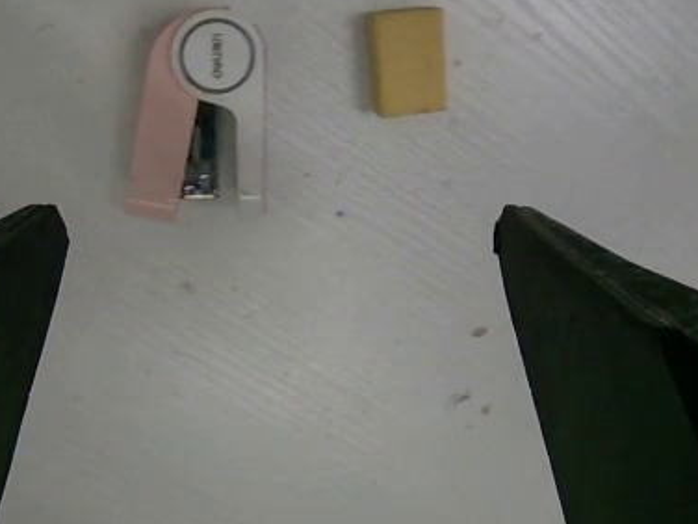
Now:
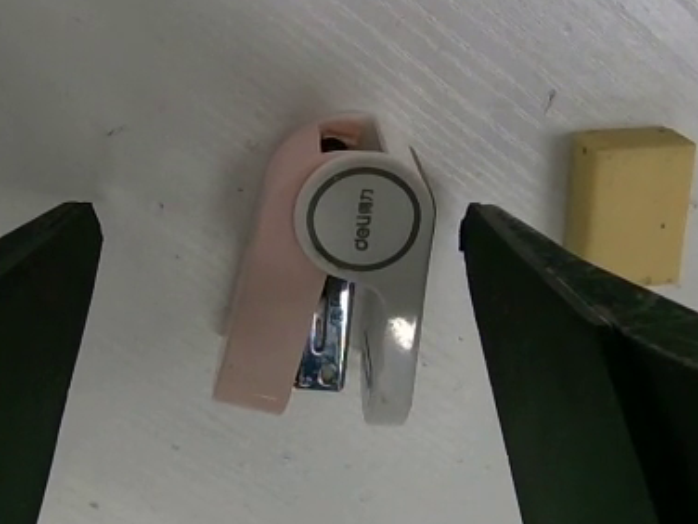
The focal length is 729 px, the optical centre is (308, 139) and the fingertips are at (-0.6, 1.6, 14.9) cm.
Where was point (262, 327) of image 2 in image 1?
[154, 150]
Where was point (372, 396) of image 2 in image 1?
[236, 194]
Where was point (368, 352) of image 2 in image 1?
[230, 159]
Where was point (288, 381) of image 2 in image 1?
[177, 194]
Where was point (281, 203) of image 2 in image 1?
[161, 50]
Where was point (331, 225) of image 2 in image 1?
[196, 61]
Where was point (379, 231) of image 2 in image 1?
[228, 63]
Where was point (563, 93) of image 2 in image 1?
out of view
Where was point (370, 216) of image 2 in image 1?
[221, 52]
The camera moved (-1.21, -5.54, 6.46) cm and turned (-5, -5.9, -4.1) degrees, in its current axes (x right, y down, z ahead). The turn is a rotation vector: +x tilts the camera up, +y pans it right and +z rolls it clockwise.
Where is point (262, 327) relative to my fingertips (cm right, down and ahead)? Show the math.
In image 1: (154, 150)
Lens distortion: small
With the camera's turn undone = (154, 150) rotated by (5, 5.9, 4.1) degrees = (233, 78)
Shift in y = 78 - 327 = -249 px
Pixels from centre = 78 - 139 = -61 px
Depth = (focal length * move down - pixels from centre * move ahead) / shift = (729 * (-5.54) - (-61) * 6.46) / (-249) = (-4038.66 - (-394.06)) / (-249) = -3644.6 / (-249) = 14.6 cm
Right of the camera = (x - centre x) * depth / focal length = (262 - 308) * 14.6 / 729 = -0.9 cm
Down from the camera = (y - centre y) * depth / focal length = (327 - 139) * 14.6 / 729 = 3.8 cm
Offset = (right, down, depth) - fingertips = (-0.9, 3.8, 14.6) - (-0.6, 1.6, 14.9) = (-0.3, 2.2, -0.3) cm
Between the fingers? maybe
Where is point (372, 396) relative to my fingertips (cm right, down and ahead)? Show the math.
In image 1: (236, 194)
Lens distortion: small
With the camera's turn undone = (236, 194) rotated by (5, 5.9, 4.1) degrees = (310, 128)
Shift in y = 128 - 396 = -268 px
Pixels from centre = 128 - 139 = -11 px
Depth = (focal length * move down - pixels from centre * move ahead) / shift = (729 * (-5.54) - (-11) * 6.46) / (-268) = (-4038.66 - (-71.06)) / (-268) = -3967.6 / (-268) = 14.8 cm
Right of the camera = (x - centre x) * depth / focal length = (372 - 308) * 14.8 / 729 = 1.3 cm
Down from the camera = (y - centre y) * depth / focal length = (396 - 139) * 14.8 / 729 = 5.2 cm
Offset = (right, down, depth) - fingertips = (1.3, 5.2, 14.8) - (-0.6, 1.6, 14.9) = (1.9, 3.6, -0.1) cm
Between the fingers? no
